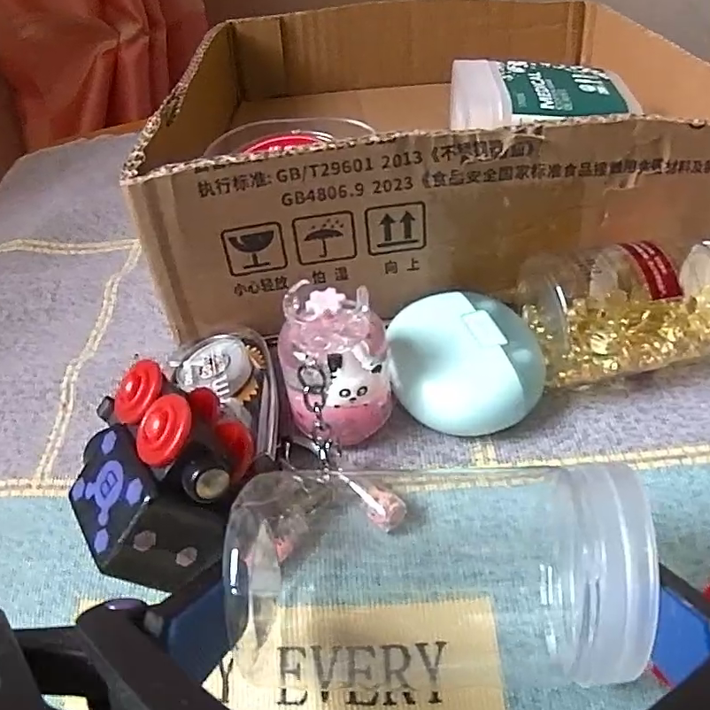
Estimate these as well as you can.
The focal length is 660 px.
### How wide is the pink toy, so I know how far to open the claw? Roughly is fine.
Around 0.03 m.

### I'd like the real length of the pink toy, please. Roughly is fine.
Around 0.05 m.

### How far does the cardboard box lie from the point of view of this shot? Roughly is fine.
Around 0.21 m.

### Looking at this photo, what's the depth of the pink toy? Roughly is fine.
Around 0.18 m.

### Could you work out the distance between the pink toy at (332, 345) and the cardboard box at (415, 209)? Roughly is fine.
Around 0.06 m.

